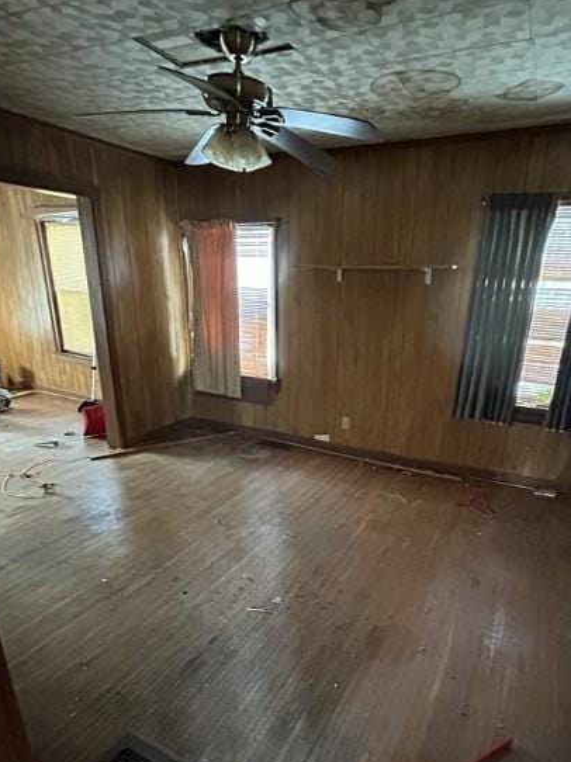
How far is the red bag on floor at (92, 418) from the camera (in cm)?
473.4
